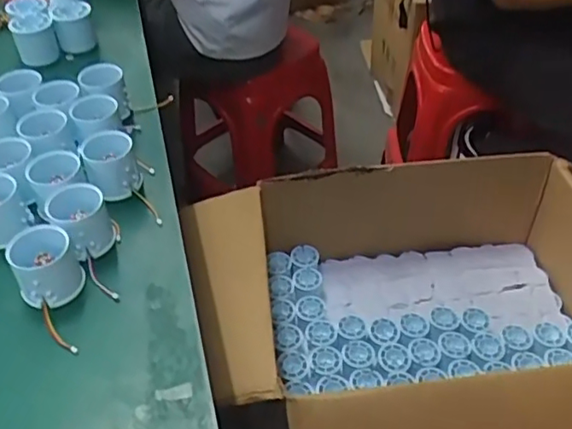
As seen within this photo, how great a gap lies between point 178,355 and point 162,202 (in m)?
0.20

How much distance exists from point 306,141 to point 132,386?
1.55 m

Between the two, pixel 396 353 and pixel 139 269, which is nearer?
pixel 139 269

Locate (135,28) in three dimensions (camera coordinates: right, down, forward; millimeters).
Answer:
(-247, -305, 974)

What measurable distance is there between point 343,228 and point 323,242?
54 mm

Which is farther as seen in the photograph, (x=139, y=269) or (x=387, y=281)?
(x=387, y=281)

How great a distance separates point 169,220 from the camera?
0.61 m

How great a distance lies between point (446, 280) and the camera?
122.8 centimetres

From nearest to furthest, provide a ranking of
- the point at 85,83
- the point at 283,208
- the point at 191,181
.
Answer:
the point at 85,83 → the point at 283,208 → the point at 191,181

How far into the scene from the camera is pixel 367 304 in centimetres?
119.1

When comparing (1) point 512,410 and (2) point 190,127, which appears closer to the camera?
(1) point 512,410

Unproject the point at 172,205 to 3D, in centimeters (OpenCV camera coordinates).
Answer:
(-12.0, -1.0, 63.0)

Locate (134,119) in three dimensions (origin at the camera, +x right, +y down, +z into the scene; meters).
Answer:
(-0.189, -0.118, 0.743)

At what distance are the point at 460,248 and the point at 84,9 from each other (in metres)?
0.88

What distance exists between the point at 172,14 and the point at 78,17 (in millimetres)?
478

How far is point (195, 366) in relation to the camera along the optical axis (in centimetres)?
48.2

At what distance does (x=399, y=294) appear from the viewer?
120.5 centimetres

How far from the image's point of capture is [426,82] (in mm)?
1426

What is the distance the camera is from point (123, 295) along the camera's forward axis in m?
0.54

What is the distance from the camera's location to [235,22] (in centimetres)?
123.1

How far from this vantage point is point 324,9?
100.59 inches

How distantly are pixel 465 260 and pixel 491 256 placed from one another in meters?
0.06

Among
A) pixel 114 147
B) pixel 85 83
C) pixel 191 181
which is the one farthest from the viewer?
pixel 191 181
